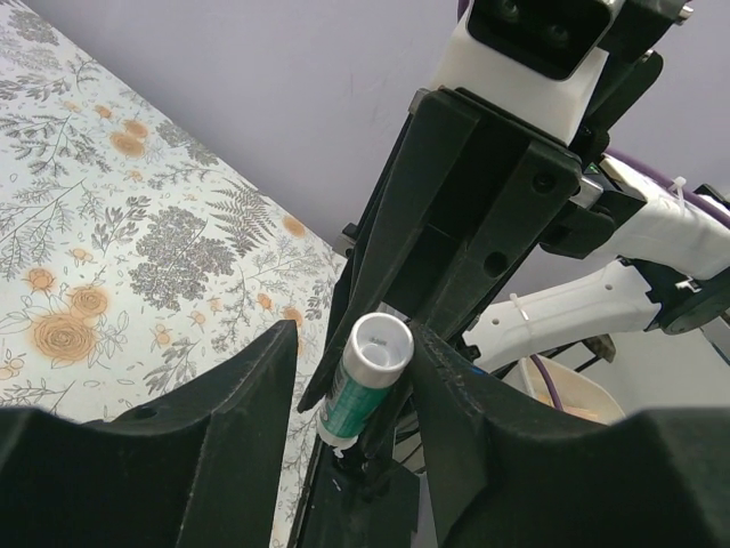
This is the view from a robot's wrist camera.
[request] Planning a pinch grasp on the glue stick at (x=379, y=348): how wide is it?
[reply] 1.6 centimetres
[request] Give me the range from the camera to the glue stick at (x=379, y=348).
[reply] 13.1 centimetres
